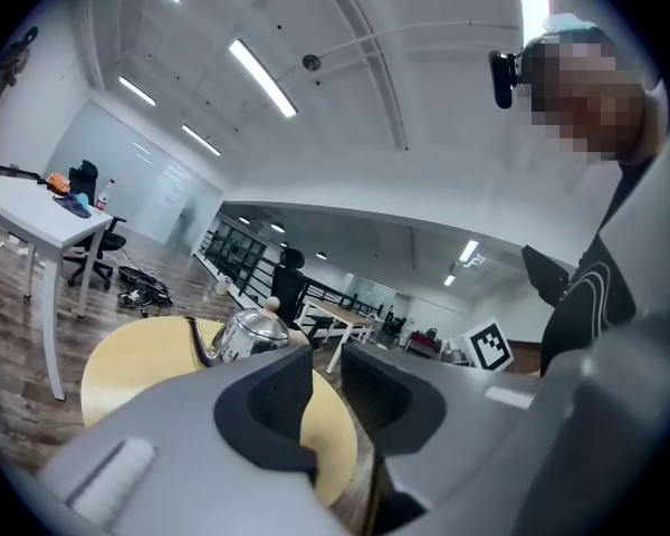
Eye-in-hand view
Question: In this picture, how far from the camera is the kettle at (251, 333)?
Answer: approx. 0.23 metres

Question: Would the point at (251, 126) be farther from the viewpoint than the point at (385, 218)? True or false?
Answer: true

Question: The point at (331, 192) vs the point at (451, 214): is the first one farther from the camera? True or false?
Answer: true

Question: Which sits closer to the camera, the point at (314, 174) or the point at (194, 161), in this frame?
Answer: the point at (314, 174)

